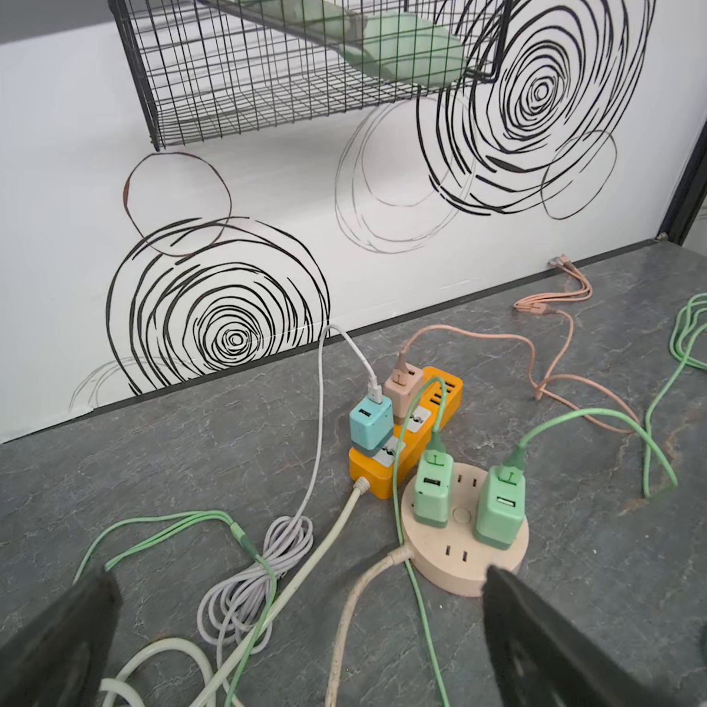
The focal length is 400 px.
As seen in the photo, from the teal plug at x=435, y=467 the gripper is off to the left.
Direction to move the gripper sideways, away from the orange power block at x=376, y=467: left.
